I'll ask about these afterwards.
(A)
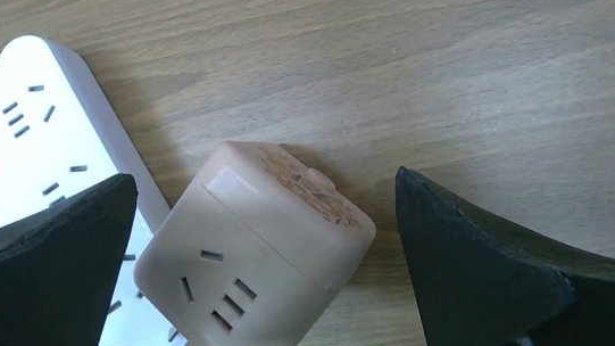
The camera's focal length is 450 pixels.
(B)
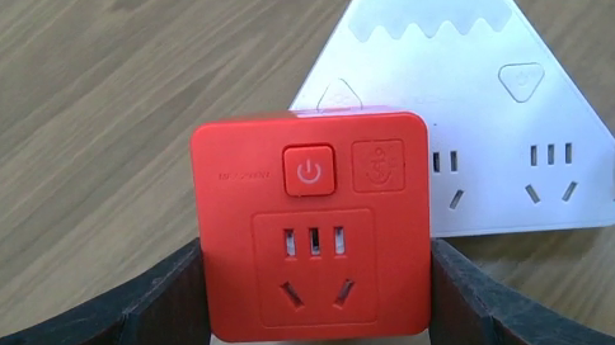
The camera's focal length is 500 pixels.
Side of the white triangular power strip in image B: right.
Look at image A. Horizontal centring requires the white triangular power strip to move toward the right.
